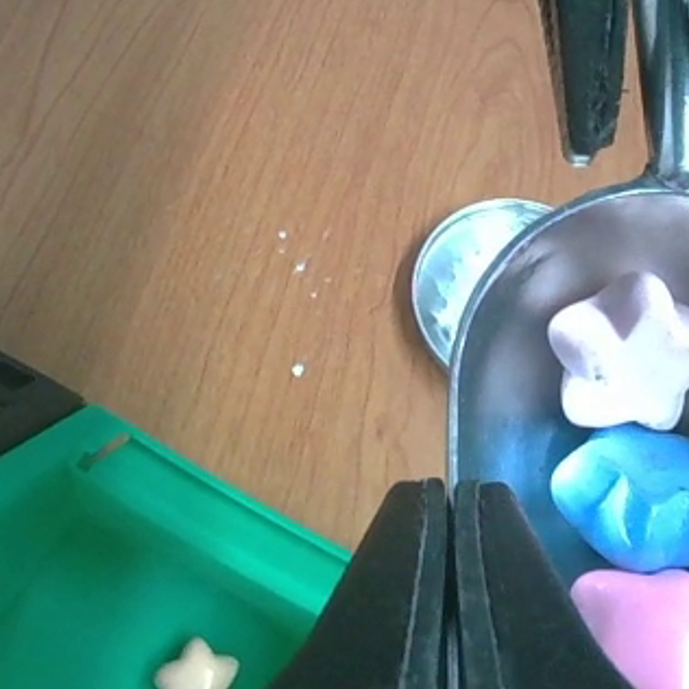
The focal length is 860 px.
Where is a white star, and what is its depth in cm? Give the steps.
Pixel: (197, 679)
Opposite edges: (158, 687), (235, 673)
Size in pixels = √((235 − 158)² + (687 − 673)²) = 78 px
Physical size ≈ 2.2 cm
Depth = focal length × physical size / size in pixels = 860 × 2.2 / 78 = 24.3 cm
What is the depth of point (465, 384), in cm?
10.2
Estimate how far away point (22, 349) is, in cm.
29.7
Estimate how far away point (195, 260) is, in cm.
32.4
